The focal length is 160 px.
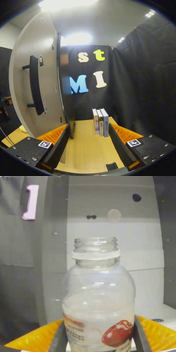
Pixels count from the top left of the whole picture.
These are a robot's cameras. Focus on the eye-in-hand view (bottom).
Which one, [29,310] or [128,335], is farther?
[29,310]

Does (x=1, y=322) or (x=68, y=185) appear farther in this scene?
(x=1, y=322)

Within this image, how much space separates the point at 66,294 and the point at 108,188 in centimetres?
57.4

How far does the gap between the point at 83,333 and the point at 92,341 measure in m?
0.012

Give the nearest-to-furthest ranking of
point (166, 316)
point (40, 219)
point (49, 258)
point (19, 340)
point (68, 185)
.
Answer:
point (19, 340) → point (40, 219) → point (49, 258) → point (166, 316) → point (68, 185)

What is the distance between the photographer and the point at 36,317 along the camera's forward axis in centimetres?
92.4

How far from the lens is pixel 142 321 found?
0.436 ft

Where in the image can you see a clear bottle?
(99, 313)

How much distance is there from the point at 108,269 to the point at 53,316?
0.773ft

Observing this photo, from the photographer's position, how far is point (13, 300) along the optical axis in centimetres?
90.5

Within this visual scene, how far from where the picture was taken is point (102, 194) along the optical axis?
1.809 ft

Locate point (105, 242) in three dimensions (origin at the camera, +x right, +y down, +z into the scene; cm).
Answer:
(1.3, -1.8, 11.3)

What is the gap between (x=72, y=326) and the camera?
116mm

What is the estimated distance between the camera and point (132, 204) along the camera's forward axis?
1.822 feet

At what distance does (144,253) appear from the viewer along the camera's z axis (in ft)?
1.825

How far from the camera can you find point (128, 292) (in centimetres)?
11.5

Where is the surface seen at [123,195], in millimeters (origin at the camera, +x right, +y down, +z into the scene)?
(140, -304, 554)

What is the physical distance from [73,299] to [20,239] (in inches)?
39.07
